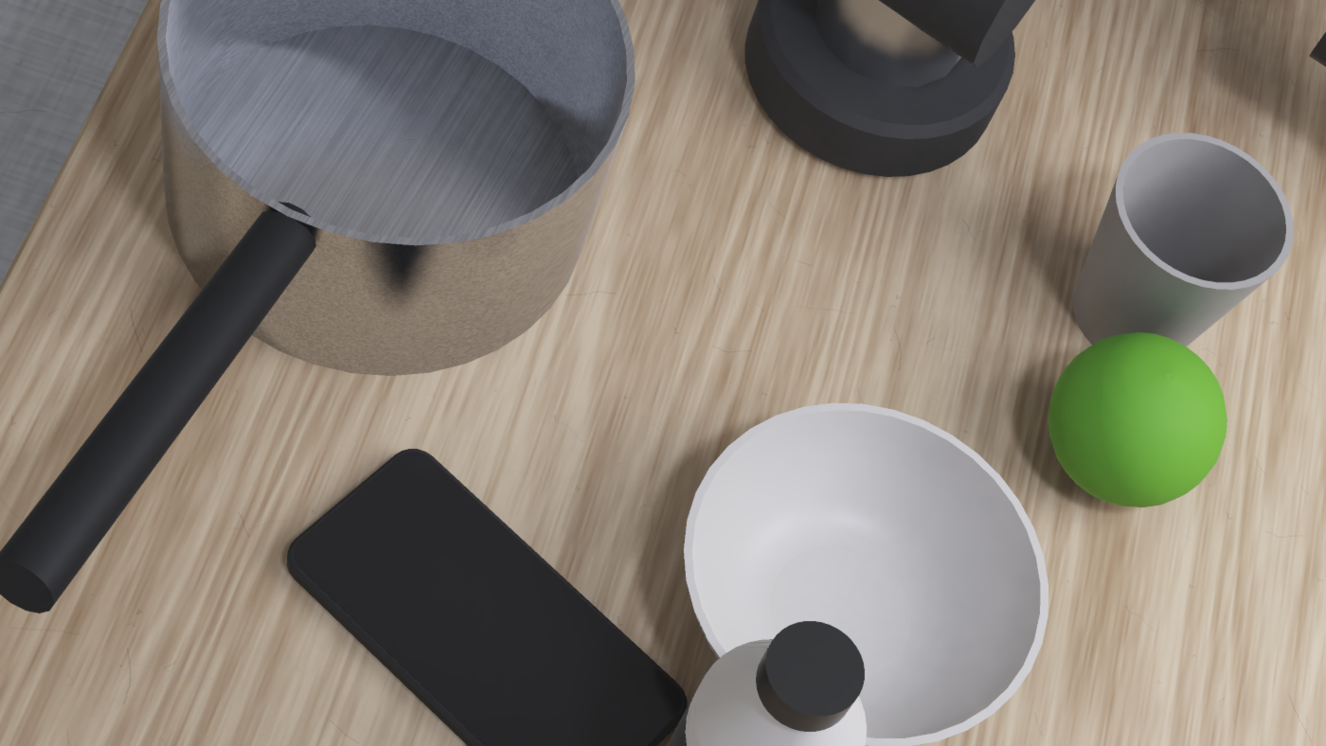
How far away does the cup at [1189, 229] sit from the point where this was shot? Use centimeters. 91.1 centimetres
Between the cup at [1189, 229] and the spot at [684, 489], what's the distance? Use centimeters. 23.8 centimetres
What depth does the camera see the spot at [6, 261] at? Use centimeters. 154.4 centimetres
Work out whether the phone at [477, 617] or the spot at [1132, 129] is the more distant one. The spot at [1132, 129]
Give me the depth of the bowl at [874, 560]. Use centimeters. 84.2 centimetres
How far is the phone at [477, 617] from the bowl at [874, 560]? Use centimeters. 15.2 centimetres
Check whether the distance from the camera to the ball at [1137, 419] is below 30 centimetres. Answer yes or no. No
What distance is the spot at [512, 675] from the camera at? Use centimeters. 78.8 centimetres
